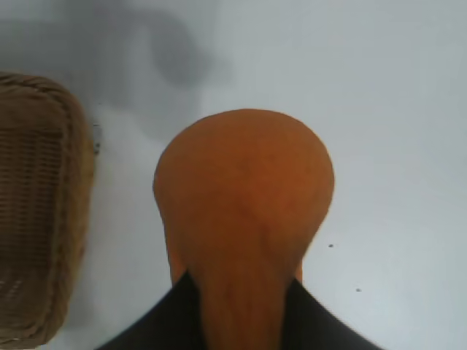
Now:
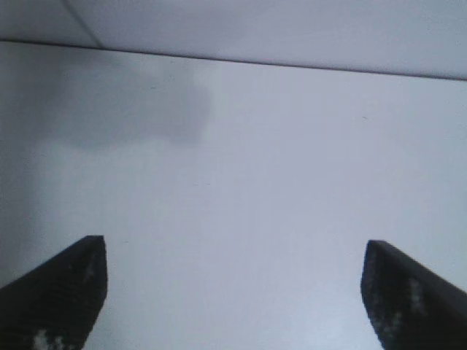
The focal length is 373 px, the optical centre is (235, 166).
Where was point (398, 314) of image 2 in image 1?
on the gripper
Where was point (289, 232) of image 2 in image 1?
[400, 137]
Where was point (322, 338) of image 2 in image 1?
[418, 235]
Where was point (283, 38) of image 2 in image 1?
out of view
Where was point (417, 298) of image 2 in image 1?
on the gripper
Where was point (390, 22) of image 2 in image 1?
out of view
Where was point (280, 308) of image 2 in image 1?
[382, 203]
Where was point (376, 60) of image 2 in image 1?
out of view
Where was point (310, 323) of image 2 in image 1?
[409, 220]
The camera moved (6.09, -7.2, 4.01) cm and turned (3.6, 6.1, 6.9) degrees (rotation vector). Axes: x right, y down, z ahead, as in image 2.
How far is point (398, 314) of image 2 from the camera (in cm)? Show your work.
Same point in image 1: it moves with the camera, so can't triangulate
Estimated depth ≈ 10.2 cm
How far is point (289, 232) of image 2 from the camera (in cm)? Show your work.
Same point in image 1: (400, 137)
Lens distortion: small
With the camera's turn undone = (400, 137) rotated by (-3.6, -6.1, -6.9) degrees = (351, 145)
Parallax in y = 145 - 232 = -87 px
Pixels from centre = 145 - 166 = -21 px
Depth = (focal length * move down - pixels from centre * move ahead) / parallax = (373 * (-7.2) - (-21) * 4.01) / (-87) = (-2685.6 - (-84.21)) / (-87) = -2601.39 / (-87) = 29.9 cm
